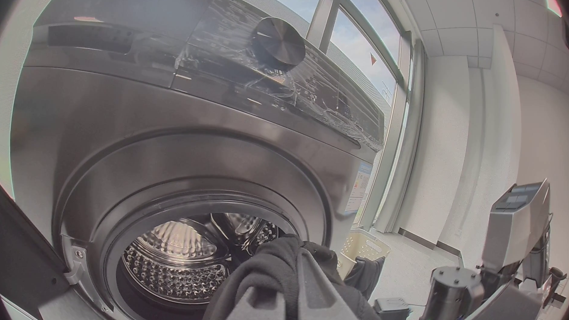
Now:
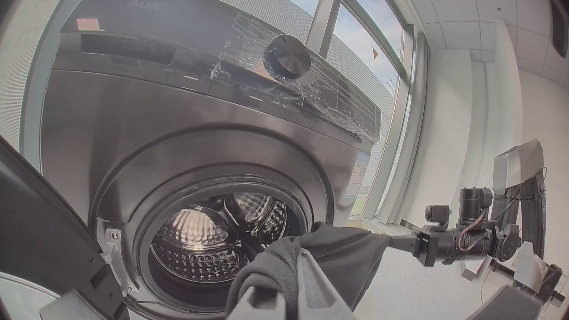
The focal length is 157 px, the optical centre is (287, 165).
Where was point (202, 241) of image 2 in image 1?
[190, 254]
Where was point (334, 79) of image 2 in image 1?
[333, 76]
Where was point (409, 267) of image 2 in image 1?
[408, 277]
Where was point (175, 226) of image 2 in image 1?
[160, 237]
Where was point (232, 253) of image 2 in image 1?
[221, 268]
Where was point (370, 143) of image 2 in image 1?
[374, 151]
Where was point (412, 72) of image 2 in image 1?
[410, 79]
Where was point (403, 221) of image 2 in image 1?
[401, 229]
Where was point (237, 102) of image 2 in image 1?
[210, 98]
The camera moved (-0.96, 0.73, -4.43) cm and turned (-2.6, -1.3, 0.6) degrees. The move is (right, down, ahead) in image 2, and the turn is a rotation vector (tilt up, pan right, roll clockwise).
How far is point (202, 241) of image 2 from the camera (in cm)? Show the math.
Match in image 1: (190, 254)
Lens distortion: too large to triangulate
Depth ≈ 47.4 cm
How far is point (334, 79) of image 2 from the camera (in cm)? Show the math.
Match in image 1: (333, 76)
Lens distortion: too large to triangulate
Depth ≈ 24.1 cm
